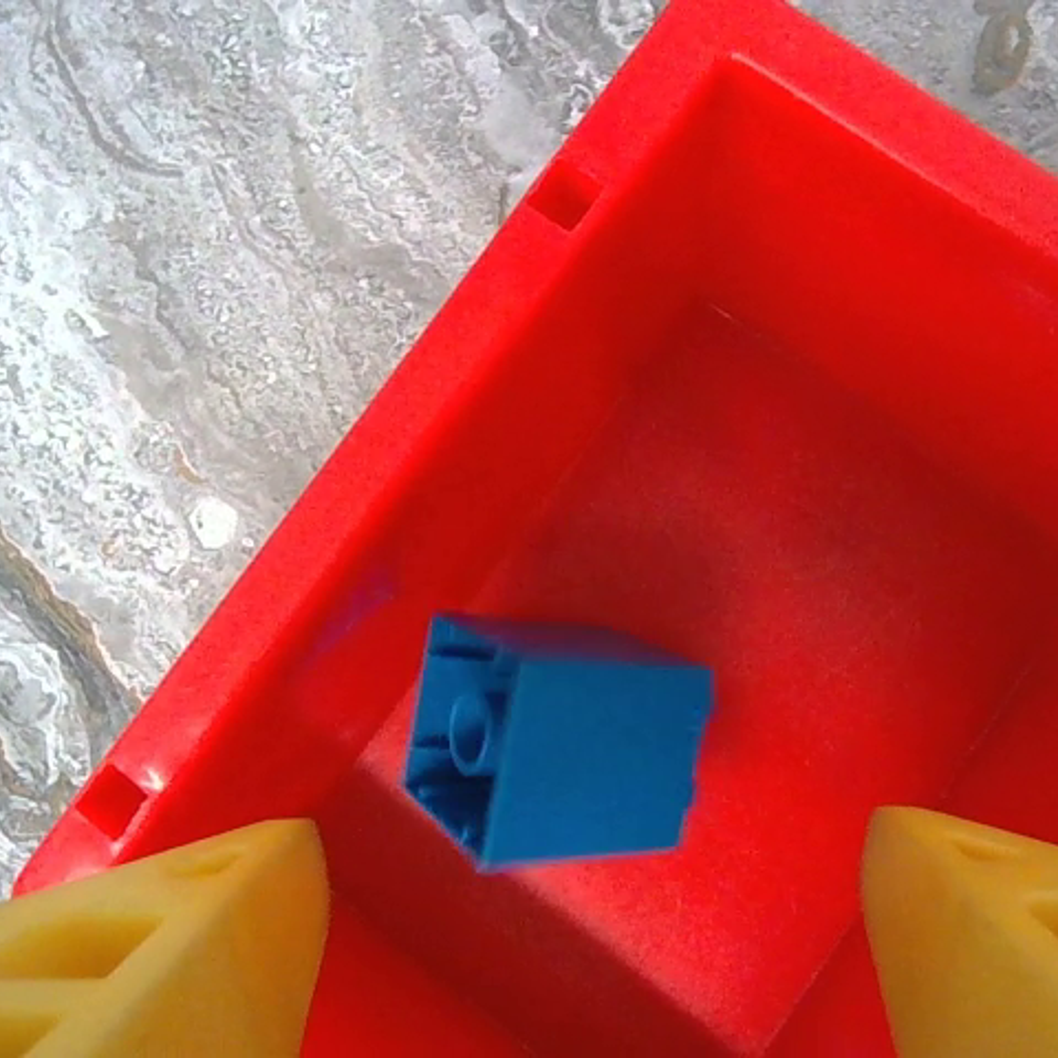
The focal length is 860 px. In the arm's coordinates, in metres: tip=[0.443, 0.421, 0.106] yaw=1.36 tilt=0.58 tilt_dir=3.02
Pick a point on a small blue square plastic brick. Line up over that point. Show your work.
Small blue square plastic brick: at (556, 739)
Where the gripper would land: (608, 794)
Offset right in the image ~ -0.007 m
Offset up in the image ~ 0.009 m
Image right, in the arm's axes = (cos(yaw), sin(yaw)) = (cos(1.36), sin(1.36)) = (0.209, 0.978)
Image up, in the arm's axes = (-sin(yaw), cos(yaw)) = (-0.978, 0.209)
Move = offset right * image right + offset up * image up = -0.007 * (0.209, 0.978) + 0.009 * (-0.978, 0.209) = (-0.010, -0.005) m
Target = tip + move = (0.443, 0.421) + (-0.010, -0.005) = (0.433, 0.416) m
Length of the move = sqrt((-0.010)**2 + (-0.005)**2) = 0.011 m
Lined up before moving (within 0.02 m)? 0.011 < 0.02, so yes
